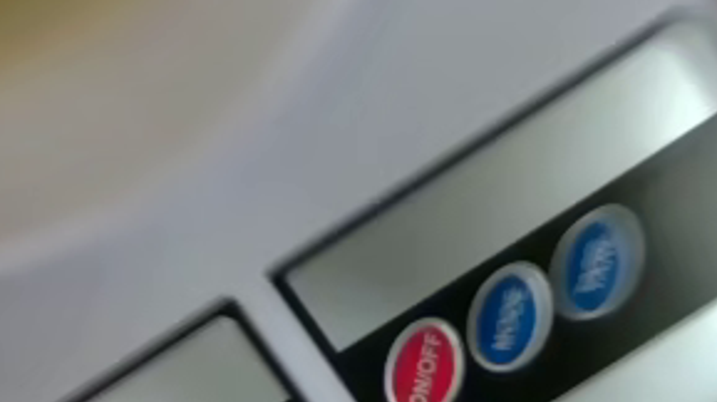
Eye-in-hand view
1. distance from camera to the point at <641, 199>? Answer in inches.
4.3
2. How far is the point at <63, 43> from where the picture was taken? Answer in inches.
3.9
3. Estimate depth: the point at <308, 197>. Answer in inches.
4.3
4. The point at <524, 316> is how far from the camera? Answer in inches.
4.4
